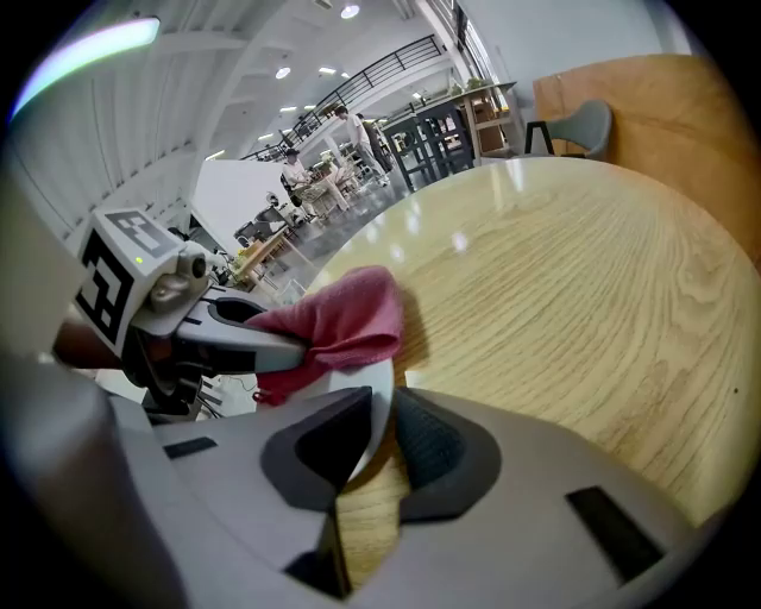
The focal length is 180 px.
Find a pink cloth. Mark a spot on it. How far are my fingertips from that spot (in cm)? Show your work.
Where the fingertips would meet: at (372, 380), depth ≈ 10.7 cm
Pink cloth: at (350, 322), depth ≈ 13.9 cm
Forward = object depth - fingertip depth = 13.9 - 10.7 = 3.2 cm
Right of the fingertips ≈ -1.9 cm
Down from the fingertips ≈ -3.2 cm
Total distance = √(forward² + right² + down²) = √(3.2² + (-1.9)² + (-3.2)²) = 4.9 cm
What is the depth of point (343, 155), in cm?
343.7
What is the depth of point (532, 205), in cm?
15.1
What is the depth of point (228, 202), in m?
3.169
